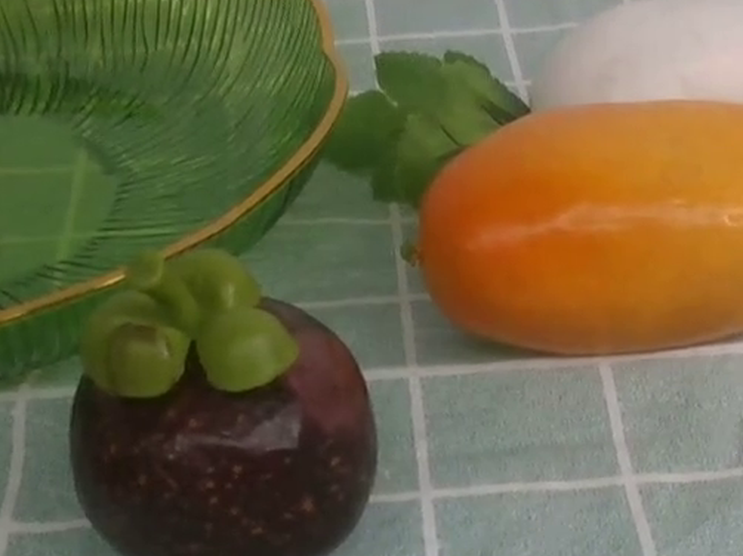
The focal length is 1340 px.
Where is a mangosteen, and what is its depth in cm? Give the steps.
Position in the image: (225, 447)
Opposite edges: (84, 334), (348, 535)
Apparent span = sqrt((348 - 84)**2 + (535 - 334)**2) = 332 px
True span ~ 6.6 cm
Depth = focal length * true span / apparent span = 1340 * 6.6 / 332 = 26.6 cm
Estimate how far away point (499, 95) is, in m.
0.39
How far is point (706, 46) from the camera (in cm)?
38.0
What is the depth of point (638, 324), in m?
0.33
